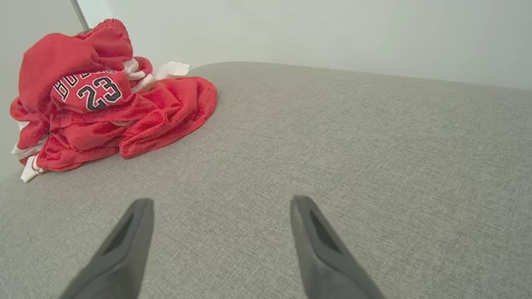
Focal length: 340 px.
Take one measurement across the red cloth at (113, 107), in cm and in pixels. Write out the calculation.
True size ≈ 14.2 cm
Edge pixels: (94, 28), (126, 158)
Apparent size = √((126 - 94)² + (158 - 28)²) = 134 px
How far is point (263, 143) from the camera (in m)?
0.294
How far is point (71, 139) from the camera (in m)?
0.335
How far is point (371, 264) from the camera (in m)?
0.179
